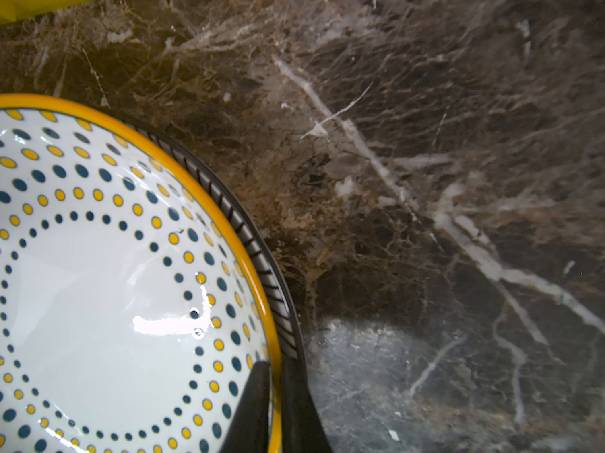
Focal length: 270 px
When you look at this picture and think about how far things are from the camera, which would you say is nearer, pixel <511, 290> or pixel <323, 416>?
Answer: pixel <511, 290>
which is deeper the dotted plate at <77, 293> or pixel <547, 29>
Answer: dotted plate at <77, 293>
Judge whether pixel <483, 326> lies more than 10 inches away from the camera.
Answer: No.
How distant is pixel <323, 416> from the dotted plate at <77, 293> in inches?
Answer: 5.5
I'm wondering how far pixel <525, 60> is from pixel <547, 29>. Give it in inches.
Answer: 0.4
